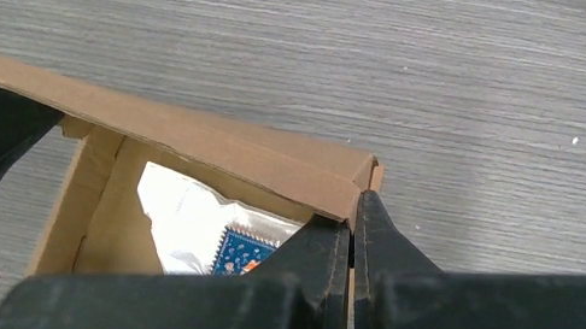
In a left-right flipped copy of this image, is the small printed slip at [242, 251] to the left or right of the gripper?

Right

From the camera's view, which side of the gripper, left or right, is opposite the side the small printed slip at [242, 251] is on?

Right

